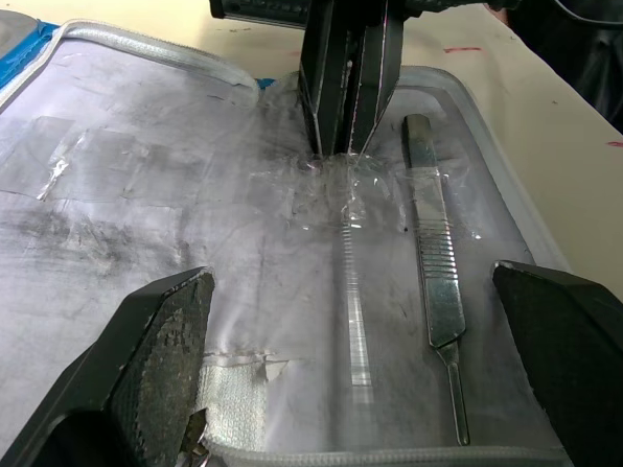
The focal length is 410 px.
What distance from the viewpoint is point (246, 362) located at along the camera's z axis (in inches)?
3.46

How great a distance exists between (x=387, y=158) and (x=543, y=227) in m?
0.05

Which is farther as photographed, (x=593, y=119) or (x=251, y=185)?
(x=593, y=119)

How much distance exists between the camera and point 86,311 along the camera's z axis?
9.1cm

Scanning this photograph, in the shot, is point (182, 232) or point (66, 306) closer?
point (66, 306)

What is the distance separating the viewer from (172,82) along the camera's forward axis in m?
0.17

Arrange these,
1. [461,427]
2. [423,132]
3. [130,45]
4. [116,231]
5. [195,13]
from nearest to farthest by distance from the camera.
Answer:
[461,427] → [116,231] → [423,132] → [130,45] → [195,13]

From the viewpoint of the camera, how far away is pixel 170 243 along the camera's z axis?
0.11m

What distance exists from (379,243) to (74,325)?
0.07 meters

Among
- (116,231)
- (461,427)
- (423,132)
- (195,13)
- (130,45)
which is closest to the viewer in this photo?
(461,427)

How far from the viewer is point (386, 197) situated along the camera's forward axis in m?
0.12

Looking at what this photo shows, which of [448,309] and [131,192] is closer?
[448,309]

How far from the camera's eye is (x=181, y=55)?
174 millimetres

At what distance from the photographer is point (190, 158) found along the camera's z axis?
5.24 inches

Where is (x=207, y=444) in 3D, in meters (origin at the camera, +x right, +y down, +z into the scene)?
(-0.019, 0.039, 0.076)

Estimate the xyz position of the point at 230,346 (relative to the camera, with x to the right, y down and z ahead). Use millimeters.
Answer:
(-18, 25, 90)

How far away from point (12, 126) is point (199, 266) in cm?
8.3

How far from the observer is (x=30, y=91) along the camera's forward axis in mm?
144

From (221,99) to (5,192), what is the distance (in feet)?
0.27

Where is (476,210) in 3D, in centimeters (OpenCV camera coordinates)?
(4.9, -0.7, 12.2)

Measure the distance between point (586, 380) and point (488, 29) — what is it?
9.38 inches

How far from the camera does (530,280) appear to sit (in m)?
0.08

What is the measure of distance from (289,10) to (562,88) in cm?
13.3
